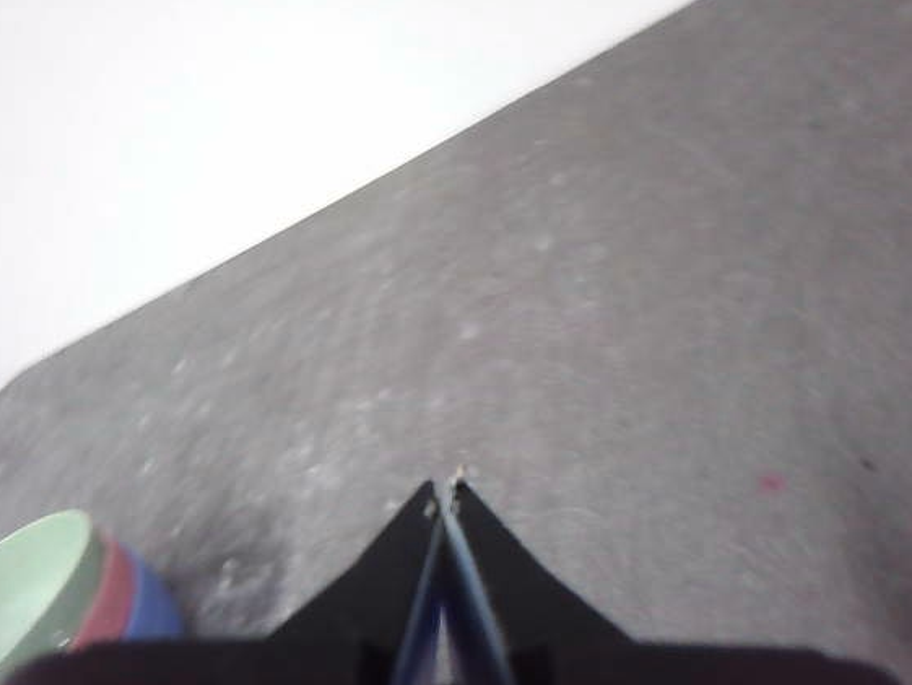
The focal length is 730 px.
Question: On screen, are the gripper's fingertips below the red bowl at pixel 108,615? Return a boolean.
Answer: false

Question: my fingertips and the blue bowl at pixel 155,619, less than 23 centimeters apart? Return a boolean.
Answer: false

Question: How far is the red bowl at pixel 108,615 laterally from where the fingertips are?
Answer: left by 16.4 centimeters

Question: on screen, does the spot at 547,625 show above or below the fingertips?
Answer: below

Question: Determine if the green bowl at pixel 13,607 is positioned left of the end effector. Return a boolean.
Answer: true

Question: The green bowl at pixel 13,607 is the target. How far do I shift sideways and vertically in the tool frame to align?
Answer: left by 26.1 centimeters; down by 23.2 centimeters

